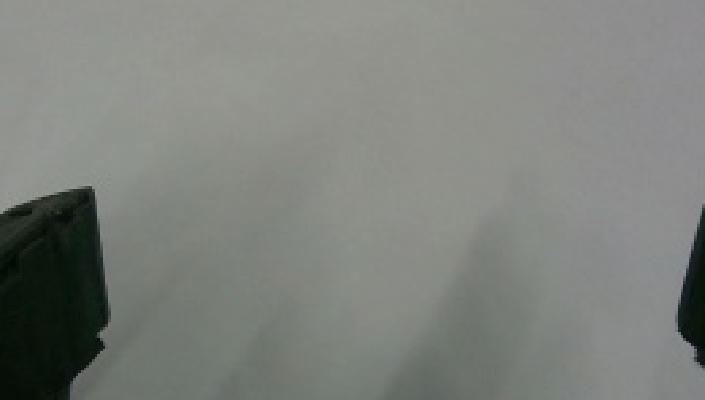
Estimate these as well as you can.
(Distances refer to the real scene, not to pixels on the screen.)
Euclidean distance pixel (460, 22) to pixel (638, 336) - 11 cm
pixel (441, 374) observed depth - 14 cm
depth reading for pixel (487, 333) - 15 cm
